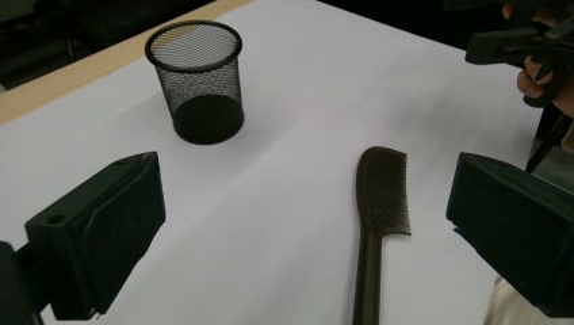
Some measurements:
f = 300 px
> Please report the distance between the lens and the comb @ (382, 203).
Approximately 28.1 centimeters
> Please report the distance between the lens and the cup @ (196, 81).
Approximately 26.3 centimeters
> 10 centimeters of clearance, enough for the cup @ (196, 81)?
Yes
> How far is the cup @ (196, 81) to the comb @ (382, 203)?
Approximately 20.6 centimeters
